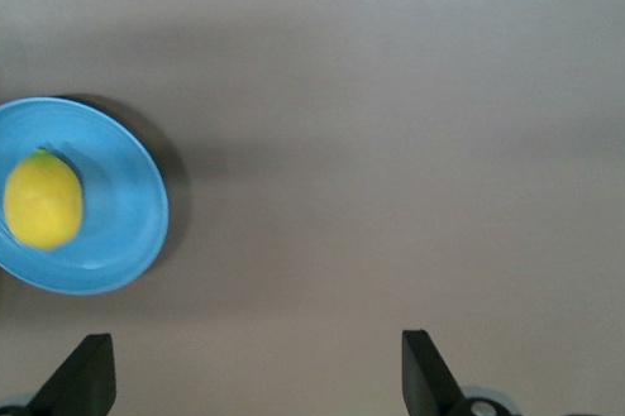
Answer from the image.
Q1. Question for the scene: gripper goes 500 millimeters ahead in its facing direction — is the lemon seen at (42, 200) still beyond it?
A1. No.

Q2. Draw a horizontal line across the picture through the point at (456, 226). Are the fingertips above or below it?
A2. Below.

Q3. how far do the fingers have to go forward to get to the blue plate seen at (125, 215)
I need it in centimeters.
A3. 30.6

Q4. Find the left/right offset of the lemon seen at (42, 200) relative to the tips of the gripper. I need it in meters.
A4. left: 0.197

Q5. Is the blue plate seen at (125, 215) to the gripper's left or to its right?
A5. left

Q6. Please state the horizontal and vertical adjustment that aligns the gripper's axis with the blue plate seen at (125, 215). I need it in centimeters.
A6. left: 14.5; down: 2.9

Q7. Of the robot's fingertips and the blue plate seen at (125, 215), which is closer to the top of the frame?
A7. The blue plate seen at (125, 215).

